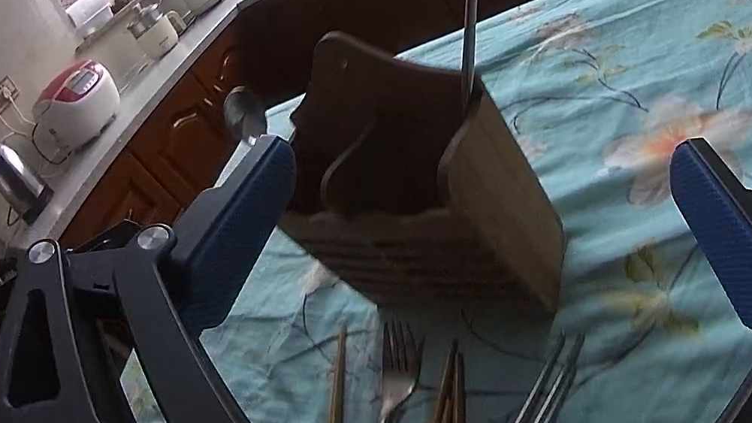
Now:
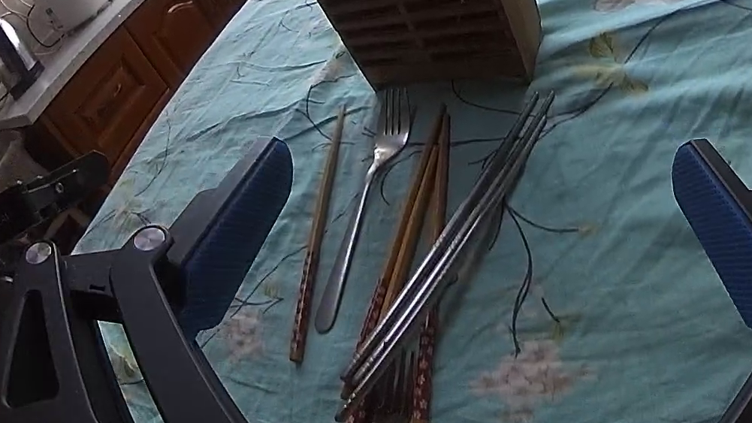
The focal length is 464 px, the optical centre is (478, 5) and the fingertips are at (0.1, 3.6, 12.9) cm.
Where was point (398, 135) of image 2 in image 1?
[406, 375]
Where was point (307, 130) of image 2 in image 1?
[308, 350]
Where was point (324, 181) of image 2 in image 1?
[332, 417]
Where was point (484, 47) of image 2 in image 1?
[491, 293]
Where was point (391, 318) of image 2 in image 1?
out of view
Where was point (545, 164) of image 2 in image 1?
out of view
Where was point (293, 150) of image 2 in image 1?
[296, 373]
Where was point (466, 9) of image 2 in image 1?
[462, 265]
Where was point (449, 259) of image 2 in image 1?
out of view
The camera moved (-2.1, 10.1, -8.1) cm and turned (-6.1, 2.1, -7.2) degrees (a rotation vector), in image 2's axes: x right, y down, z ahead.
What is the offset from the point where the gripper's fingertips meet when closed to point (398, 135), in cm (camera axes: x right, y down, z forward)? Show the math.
Same point in image 1: (406, 375)
Lens distortion: too large to triangulate
Depth by eye ≈ 31.1 cm
Right of the camera ≈ -5.5 cm
Down from the camera ≈ 9.1 cm
From the fingertips = (right, down, depth) - fingertips = (-5.5, 9.1, 31.1) - (0.1, 3.6, 12.9) = (-5.6, 5.5, 18.2) cm
Between the fingers? no
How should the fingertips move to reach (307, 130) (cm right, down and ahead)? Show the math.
Same point in image 1: (308, 350)
Lens distortion: too large to triangulate
Depth by eye ≈ 34.8 cm
Right of the camera ≈ -13.8 cm
Down from the camera ≈ 10.1 cm
From the fingertips = (right, down, depth) - fingertips = (-13.8, 10.1, 34.8) - (0.1, 3.6, 12.9) = (-13.9, 6.5, 21.9) cm
Between the fingers? no
